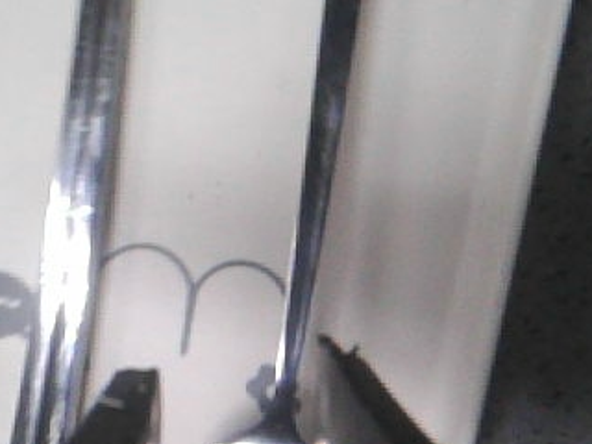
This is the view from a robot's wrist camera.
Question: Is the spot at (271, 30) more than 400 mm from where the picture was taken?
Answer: Nope.

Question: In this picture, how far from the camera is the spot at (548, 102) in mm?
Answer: Along the camera's viewing axis, the spot at (548, 102) is 181 mm out.

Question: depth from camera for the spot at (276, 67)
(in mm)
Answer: Along the camera's viewing axis, the spot at (276, 67) is 187 mm out.

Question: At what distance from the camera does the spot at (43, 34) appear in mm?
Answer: The camera is separated from the spot at (43, 34) by 191 mm.

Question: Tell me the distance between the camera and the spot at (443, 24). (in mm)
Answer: From the look of it, the spot at (443, 24) is 181 mm from the camera.

